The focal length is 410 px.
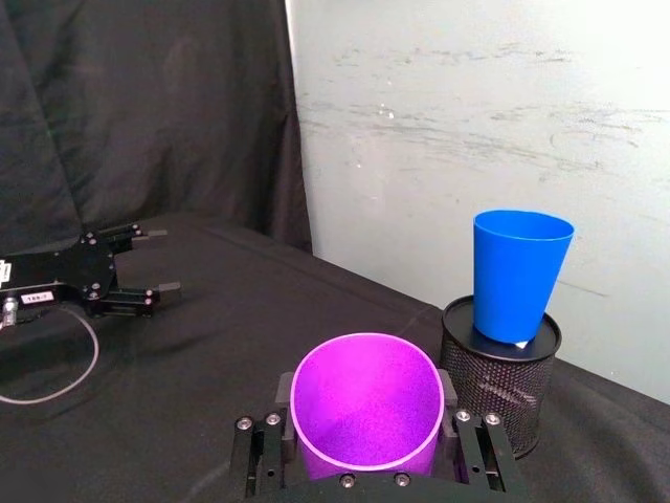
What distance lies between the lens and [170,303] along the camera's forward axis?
20.79 inches

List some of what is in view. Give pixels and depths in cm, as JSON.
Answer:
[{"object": "purple cup", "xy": [365, 406], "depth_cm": 17.2}, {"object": "blue cup", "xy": [517, 276], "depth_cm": 26.0}]

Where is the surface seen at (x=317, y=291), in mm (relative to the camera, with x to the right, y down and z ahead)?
(-22, 53, 550)

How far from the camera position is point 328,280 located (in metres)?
0.576

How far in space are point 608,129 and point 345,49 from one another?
0.505 metres

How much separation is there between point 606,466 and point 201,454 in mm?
307

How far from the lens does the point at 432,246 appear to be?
2.674 ft

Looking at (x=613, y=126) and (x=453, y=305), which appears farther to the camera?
(x=613, y=126)

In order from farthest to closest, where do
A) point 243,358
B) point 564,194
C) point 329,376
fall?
1. point 564,194
2. point 243,358
3. point 329,376

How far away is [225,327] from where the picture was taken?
477 mm

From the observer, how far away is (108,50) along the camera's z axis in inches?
27.57

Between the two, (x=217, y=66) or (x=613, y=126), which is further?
(x=217, y=66)

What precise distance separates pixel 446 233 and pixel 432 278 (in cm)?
10.7

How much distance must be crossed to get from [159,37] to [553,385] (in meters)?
0.810

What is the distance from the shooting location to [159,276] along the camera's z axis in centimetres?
59.9

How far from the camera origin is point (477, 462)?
12.3 centimetres

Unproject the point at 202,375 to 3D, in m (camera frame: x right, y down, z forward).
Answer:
(-0.129, 0.121, 0.403)

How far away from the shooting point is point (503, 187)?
2.206ft
